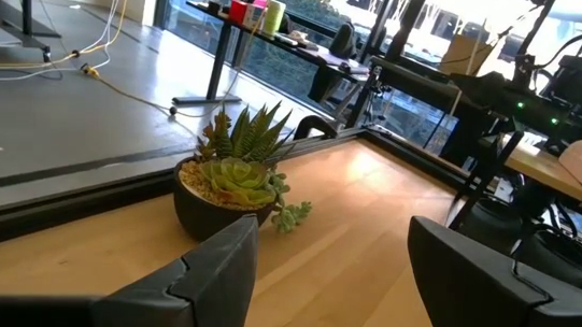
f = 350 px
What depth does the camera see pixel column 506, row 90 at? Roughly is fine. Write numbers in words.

sixty-two centimetres

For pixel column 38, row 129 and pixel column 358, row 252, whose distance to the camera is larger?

pixel column 38, row 129

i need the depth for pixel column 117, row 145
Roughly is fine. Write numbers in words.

two hundred three centimetres

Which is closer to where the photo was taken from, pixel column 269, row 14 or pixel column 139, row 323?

pixel column 139, row 323

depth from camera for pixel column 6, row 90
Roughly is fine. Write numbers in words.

two hundred sixteen centimetres

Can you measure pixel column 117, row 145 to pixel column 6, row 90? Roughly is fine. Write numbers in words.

eighty-three centimetres

